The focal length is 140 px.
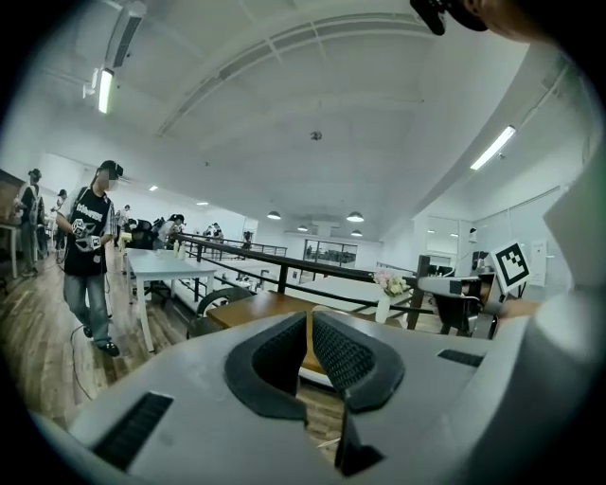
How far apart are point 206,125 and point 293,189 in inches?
128.08

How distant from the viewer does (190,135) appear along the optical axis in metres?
2.431

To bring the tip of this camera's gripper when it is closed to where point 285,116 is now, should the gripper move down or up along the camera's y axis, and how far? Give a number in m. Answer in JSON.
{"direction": "up", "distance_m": 2.391}

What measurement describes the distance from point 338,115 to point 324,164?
146.0cm

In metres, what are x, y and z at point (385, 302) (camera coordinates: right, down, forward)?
(0.480, 0.368, 0.758)

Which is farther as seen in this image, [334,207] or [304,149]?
[334,207]

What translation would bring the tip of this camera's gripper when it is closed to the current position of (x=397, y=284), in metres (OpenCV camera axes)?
(0.493, 0.184, 0.583)

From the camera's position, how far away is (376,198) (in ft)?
14.517

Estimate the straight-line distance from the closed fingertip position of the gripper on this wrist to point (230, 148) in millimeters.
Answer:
4247

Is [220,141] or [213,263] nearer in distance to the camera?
[213,263]

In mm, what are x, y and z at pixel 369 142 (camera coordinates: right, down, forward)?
(1311, -2038, 2460)

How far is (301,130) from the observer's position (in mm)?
2457

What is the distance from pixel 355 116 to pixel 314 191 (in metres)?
2.990

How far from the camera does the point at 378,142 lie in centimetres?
239.2

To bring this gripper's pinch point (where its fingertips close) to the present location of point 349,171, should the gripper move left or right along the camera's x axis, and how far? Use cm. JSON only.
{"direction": "right", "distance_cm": 117.0}

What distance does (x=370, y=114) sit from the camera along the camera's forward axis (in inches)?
71.53

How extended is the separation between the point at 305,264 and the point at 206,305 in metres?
1.016

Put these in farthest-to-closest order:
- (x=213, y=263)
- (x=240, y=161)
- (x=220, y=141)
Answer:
(x=240, y=161) > (x=220, y=141) > (x=213, y=263)

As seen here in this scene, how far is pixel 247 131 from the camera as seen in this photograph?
252.8cm

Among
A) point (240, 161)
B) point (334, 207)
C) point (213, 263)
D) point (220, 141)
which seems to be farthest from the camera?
point (334, 207)

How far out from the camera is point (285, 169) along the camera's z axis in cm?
382.6

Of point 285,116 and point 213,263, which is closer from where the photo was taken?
point 213,263

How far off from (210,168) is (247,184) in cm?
137.6

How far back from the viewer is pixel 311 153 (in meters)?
3.128

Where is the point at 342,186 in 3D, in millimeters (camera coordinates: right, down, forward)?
(1133, -1731, 4231)

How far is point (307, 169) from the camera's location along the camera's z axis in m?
3.716

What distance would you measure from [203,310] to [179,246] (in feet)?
3.041
